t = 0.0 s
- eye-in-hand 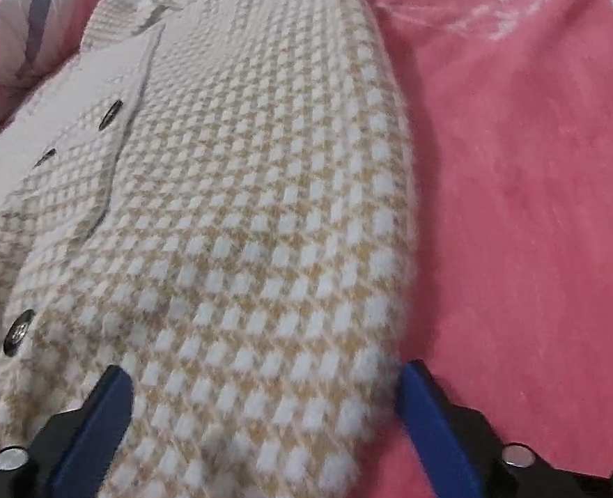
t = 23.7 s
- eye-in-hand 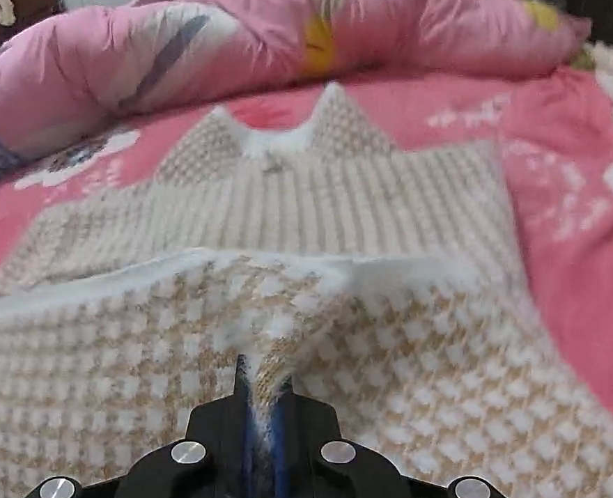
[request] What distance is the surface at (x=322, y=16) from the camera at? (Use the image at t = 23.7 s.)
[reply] 60.9 centimeters
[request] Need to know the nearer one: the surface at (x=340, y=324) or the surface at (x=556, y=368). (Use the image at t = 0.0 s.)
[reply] The surface at (x=556, y=368)
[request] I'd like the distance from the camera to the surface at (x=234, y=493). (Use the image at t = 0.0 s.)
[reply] 8.9 centimeters
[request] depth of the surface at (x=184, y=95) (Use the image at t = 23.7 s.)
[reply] 64.8 centimeters
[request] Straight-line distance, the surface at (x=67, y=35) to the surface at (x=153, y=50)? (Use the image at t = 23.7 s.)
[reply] 14.7 centimeters
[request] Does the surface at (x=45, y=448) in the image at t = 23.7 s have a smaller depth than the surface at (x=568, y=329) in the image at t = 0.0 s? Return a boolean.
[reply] False
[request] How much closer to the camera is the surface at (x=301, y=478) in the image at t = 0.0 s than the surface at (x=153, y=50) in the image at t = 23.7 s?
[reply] 50.8 centimeters
